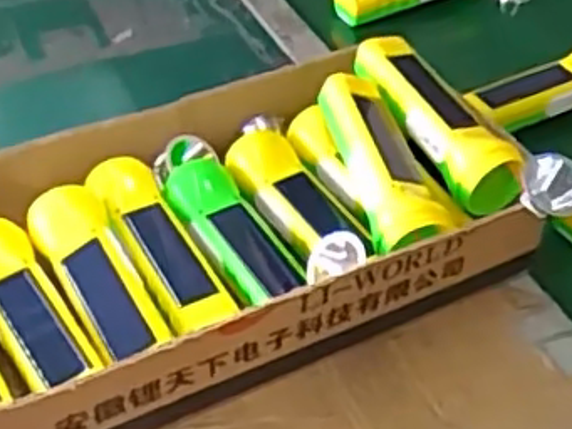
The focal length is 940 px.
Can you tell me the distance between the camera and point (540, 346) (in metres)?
0.607

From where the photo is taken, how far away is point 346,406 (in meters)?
0.572

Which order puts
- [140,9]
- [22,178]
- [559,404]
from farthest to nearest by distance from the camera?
[140,9] > [22,178] > [559,404]

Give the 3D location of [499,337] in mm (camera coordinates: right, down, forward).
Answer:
(141, 81, 612)

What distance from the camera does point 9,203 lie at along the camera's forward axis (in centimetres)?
63.7

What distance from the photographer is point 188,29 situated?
904 mm

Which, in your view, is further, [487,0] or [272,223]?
[487,0]

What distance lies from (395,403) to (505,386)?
70mm

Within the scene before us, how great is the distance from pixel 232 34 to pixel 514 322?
1.357 ft

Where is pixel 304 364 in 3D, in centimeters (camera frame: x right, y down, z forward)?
(1.2, 9.5, 58.7)

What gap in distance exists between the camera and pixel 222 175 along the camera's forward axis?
66.0cm

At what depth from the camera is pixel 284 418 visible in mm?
566

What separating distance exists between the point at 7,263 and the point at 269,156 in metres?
0.195

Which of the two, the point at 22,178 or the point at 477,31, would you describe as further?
the point at 477,31

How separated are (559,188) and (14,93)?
1.706ft

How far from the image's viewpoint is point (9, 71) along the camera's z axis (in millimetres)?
862

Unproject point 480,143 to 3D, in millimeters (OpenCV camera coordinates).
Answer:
(130, -47, 620)

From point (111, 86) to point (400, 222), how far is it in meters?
0.417

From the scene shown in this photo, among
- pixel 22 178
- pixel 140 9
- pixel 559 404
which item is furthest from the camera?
pixel 140 9

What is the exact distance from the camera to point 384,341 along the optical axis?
1.996 feet

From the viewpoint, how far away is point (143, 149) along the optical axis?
676 millimetres

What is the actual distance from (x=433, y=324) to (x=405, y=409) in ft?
0.242

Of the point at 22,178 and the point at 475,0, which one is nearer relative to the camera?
the point at 22,178
